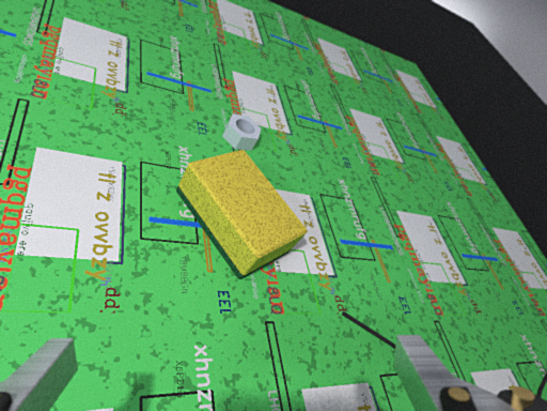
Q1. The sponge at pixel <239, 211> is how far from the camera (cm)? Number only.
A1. 29.8

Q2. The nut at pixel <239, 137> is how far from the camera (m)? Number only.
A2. 0.385

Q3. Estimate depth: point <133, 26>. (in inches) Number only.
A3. 17.4

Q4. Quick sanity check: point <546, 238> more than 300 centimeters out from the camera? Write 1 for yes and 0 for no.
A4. 0

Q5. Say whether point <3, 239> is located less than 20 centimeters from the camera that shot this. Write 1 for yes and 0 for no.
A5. 0

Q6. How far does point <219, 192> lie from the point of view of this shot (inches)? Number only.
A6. 11.8

